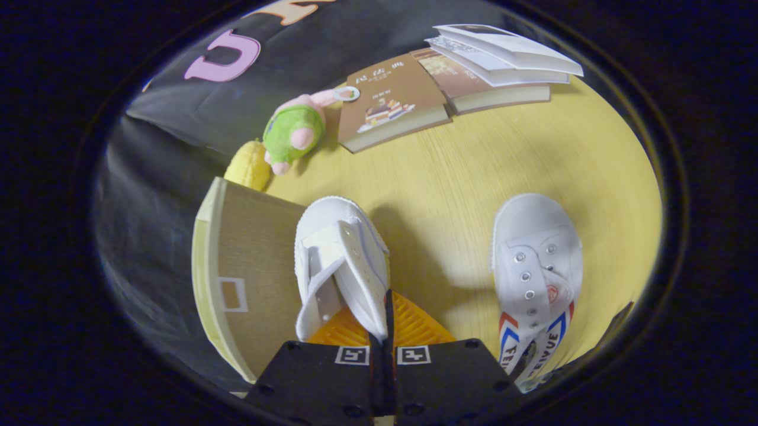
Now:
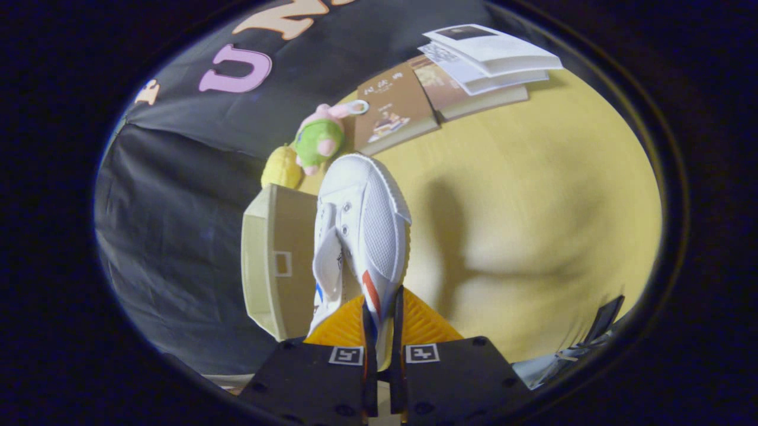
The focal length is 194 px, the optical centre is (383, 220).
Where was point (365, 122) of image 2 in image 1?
[354, 110]
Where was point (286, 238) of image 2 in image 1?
[237, 258]
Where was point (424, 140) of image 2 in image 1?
[430, 134]
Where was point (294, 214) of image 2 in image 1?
[249, 222]
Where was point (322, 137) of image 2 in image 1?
[298, 126]
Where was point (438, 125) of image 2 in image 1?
[448, 118]
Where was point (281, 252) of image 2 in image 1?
[230, 279]
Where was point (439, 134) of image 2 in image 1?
[449, 128]
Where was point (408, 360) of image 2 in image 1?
on the gripper
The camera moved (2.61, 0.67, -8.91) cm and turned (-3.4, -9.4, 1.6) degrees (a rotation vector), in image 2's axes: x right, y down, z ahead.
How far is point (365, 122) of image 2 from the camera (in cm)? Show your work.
Same point in image 1: (354, 110)
Lens distortion: too large to triangulate
Depth ≈ 35.4 cm
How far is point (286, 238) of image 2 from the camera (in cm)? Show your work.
Same point in image 1: (237, 258)
Lens distortion: too large to triangulate
Depth ≈ 26.0 cm
